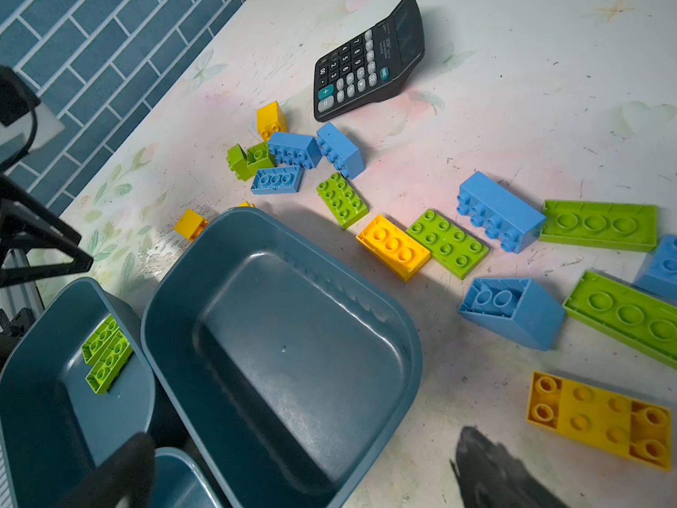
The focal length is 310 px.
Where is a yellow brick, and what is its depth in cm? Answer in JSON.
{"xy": [384, 239], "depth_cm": 29.4}
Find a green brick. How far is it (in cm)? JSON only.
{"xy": [660, 326], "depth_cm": 19.4}
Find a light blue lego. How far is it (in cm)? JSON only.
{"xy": [511, 222], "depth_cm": 23.5}
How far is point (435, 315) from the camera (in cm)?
25.9
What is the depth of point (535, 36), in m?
0.337
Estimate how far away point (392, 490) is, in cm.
22.2
